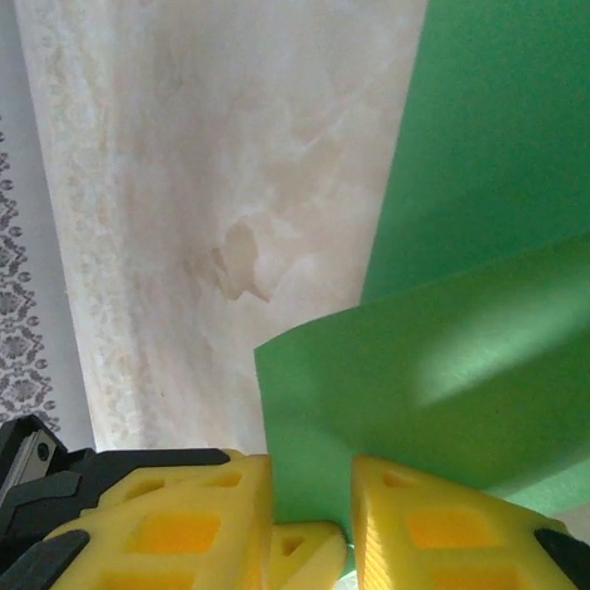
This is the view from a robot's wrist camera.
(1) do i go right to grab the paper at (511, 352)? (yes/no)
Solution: yes
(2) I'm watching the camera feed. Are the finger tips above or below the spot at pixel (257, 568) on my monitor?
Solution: above
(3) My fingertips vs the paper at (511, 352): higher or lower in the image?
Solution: lower
